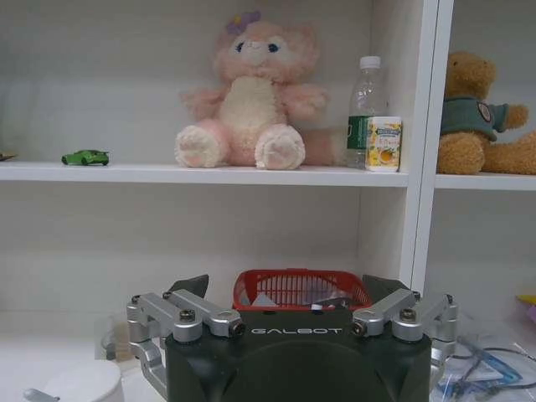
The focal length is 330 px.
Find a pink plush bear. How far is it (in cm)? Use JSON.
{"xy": [243, 129], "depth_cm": 53.7}
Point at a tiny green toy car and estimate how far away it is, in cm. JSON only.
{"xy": [86, 157], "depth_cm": 50.7}
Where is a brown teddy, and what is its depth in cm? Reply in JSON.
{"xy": [471, 121], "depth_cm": 54.9}
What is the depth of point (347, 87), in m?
0.663
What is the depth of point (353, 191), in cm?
70.4
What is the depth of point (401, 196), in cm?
48.0
